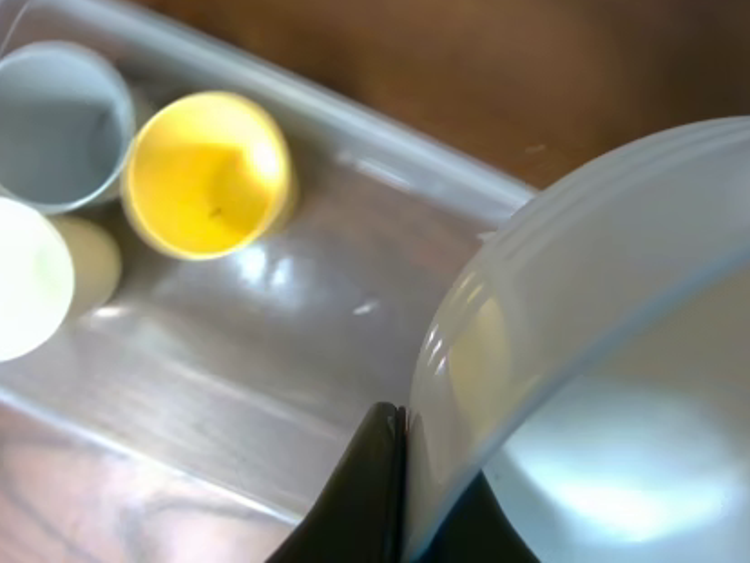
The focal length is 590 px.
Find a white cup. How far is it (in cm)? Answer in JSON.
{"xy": [8, 270], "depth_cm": 27.0}
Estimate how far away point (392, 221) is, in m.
0.368
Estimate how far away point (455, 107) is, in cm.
36.9
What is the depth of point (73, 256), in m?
0.273
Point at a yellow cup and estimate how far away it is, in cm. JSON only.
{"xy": [211, 190], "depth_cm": 35.1}
